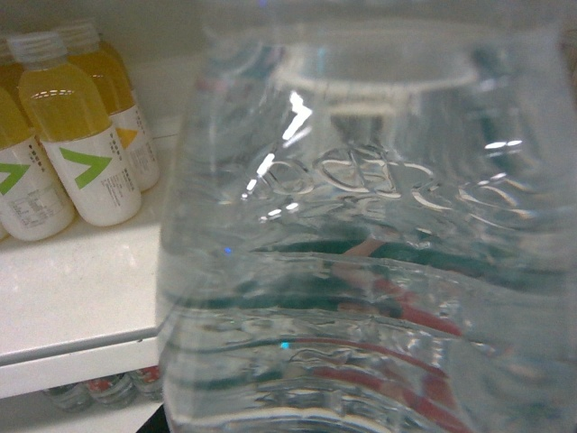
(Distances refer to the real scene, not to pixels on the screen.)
The spot at 3,89 lies at a distance from the spot at 47,40 of about seven centimetres.
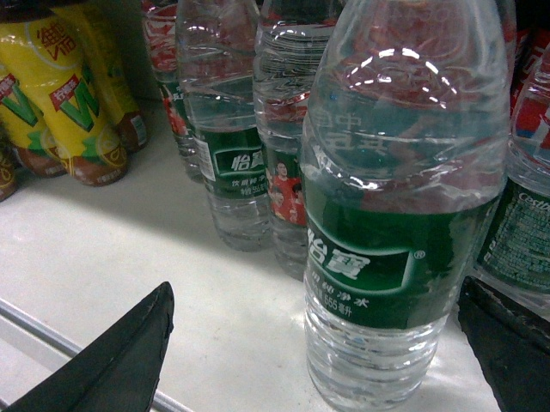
The spot at 54,273 lies at a distance from the spot at 296,263 of about twenty-one centimetres.
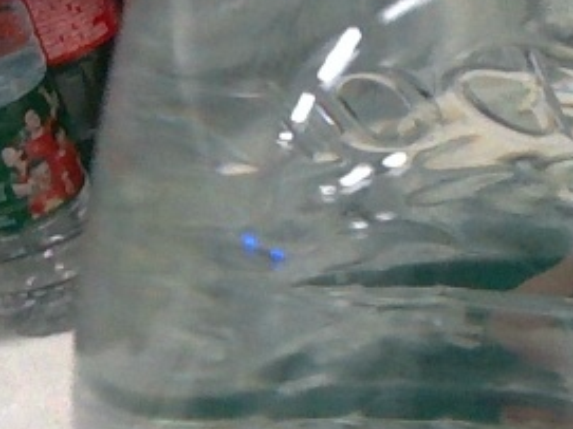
The spot at 9,229 lies at a distance from the spot at 89,75 of about nine centimetres.
